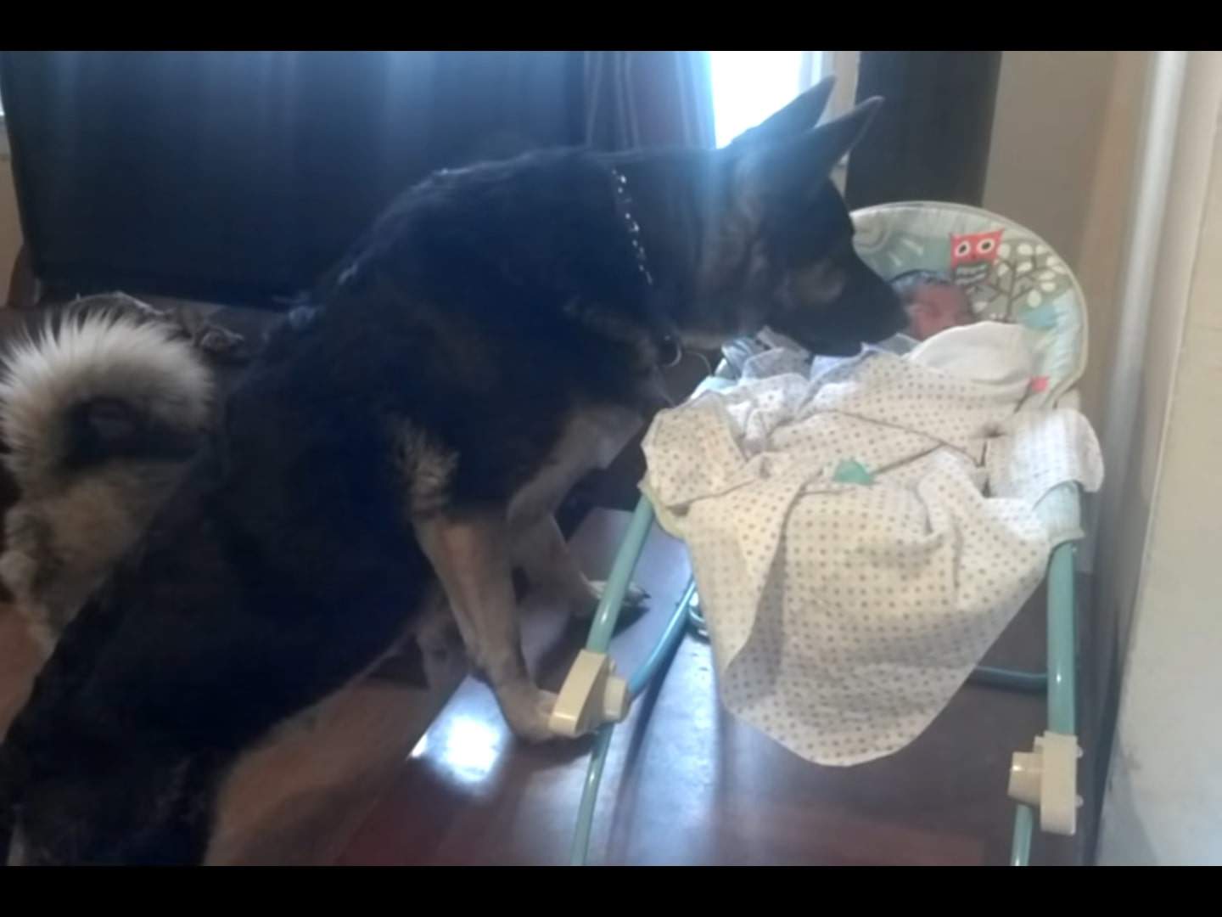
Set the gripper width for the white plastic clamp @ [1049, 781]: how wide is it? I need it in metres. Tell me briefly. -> About 0.06 m across.
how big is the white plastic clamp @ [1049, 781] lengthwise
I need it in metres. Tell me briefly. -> I'd put the white plastic clamp @ [1049, 781] at 0.08 m.
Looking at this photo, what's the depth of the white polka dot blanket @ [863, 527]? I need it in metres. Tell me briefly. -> Depth: 1.52 m.
